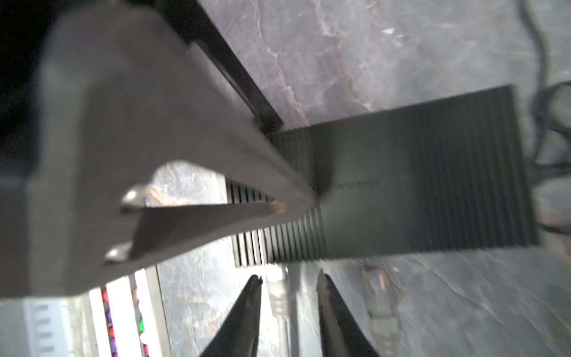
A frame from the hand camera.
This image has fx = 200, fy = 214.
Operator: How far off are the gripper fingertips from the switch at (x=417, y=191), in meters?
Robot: Approximately 0.074 meters.
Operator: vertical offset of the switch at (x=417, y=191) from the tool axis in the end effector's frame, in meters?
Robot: Up: 0.038 meters.
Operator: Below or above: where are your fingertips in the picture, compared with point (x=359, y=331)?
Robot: Above.
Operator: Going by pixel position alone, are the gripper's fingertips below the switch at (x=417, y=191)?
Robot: Yes.
